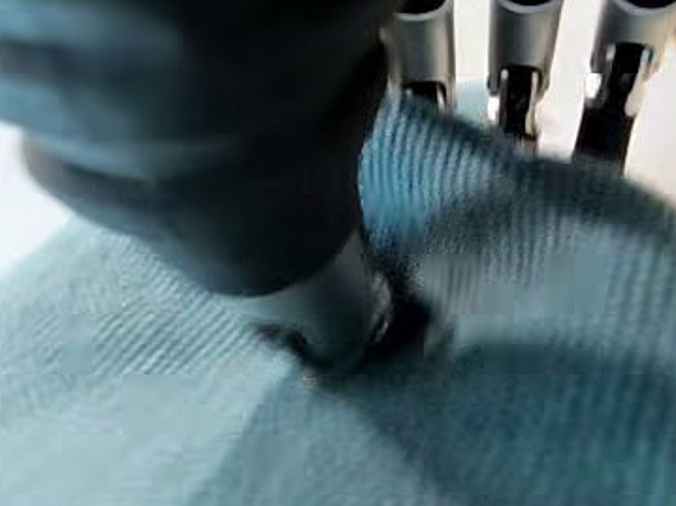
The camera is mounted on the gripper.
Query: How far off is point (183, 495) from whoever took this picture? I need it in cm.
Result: 14.1 cm
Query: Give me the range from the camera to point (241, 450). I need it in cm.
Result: 14.3 cm
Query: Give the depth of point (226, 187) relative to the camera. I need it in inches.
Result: 2.8 in
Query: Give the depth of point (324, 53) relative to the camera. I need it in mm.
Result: 62 mm
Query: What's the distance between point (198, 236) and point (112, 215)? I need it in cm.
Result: 1.1 cm
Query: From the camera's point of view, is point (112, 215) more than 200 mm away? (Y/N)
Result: N
